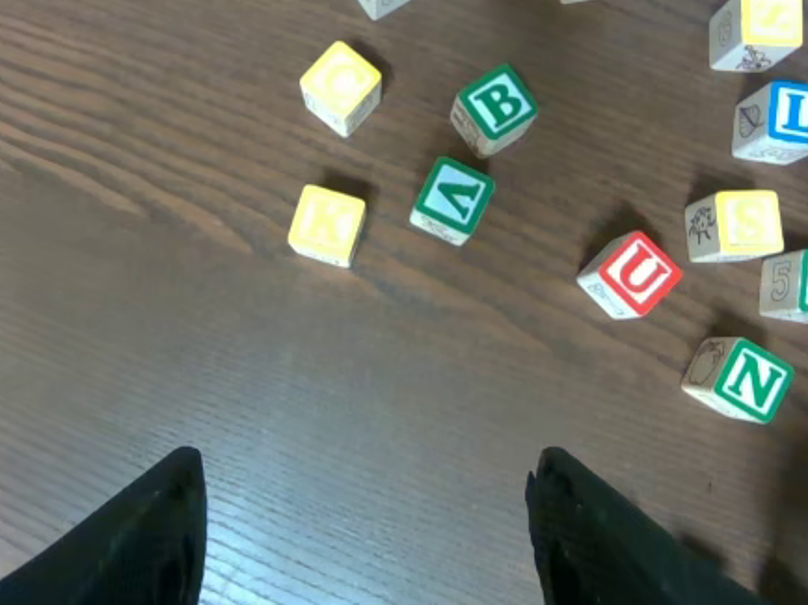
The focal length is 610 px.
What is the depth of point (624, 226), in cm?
31.4
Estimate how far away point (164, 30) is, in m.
0.330
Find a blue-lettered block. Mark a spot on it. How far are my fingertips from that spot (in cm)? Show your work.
Where the fingertips would meet: at (358, 484), depth ≈ 9.5 cm
Blue-lettered block: at (782, 121), depth ≈ 28.8 cm
Ahead = object depth - fingertip depth = 28.8 - 9.5 = 19.3 cm
Right of the fingertips ≈ 20.2 cm
Down from the fingertips ≈ -10.5 cm
Total distance = √(ahead² + right² + down²) = √(19.3² + 20.2² + (-10.5)²) = 29.8 cm
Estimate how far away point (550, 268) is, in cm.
31.1
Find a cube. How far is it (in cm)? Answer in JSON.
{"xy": [738, 378], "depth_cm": 27.4}
